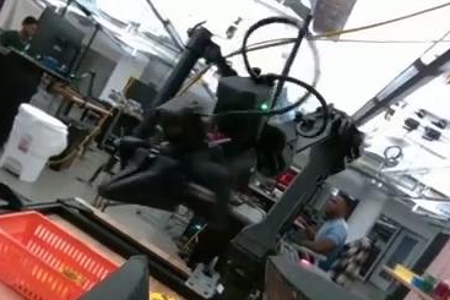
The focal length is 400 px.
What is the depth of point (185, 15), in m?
4.396
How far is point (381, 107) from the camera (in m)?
3.882
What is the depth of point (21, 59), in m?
3.890
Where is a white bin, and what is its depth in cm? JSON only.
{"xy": [39, 131], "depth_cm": 362.3}
